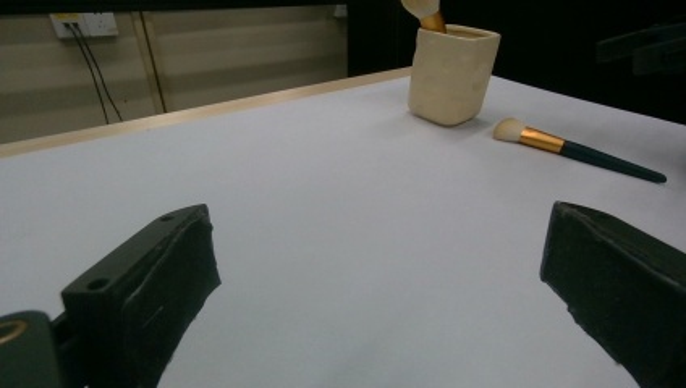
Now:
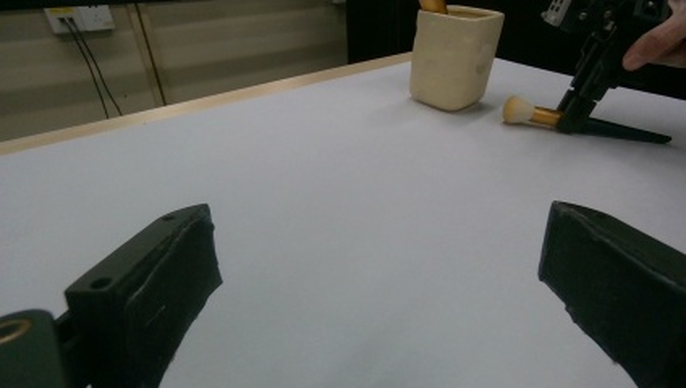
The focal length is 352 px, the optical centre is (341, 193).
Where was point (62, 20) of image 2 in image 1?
[66, 25]
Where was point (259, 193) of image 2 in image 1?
[260, 200]
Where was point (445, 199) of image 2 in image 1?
[441, 211]
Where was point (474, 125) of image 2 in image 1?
[470, 140]
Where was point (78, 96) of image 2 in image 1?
[78, 100]
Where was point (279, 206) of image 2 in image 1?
[279, 213]
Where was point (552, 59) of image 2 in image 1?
[547, 77]
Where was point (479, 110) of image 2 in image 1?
[475, 126]
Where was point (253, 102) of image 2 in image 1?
[255, 112]
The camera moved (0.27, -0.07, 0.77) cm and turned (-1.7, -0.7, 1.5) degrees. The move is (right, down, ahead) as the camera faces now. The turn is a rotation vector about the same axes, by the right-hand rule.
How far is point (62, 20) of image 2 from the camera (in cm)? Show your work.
In image 1: (66, 25)
Lens distortion: small
Corrected for the turn = (66, 25) rotated by (1.7, 0.7, -1.5) degrees = (65, 21)
Disparity in x = 65 - 62 = 3 px, too small to triangulate
Depth by eye: about 109.0 cm
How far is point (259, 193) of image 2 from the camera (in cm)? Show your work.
In image 1: (260, 200)
Lens distortion: small
Corrected for the turn = (260, 200) rotated by (1.7, 0.7, -1.5) degrees = (265, 192)
Disparity in x = 265 - 259 = 6 px, too small to triangulate
Depth by eye: about 29.2 cm
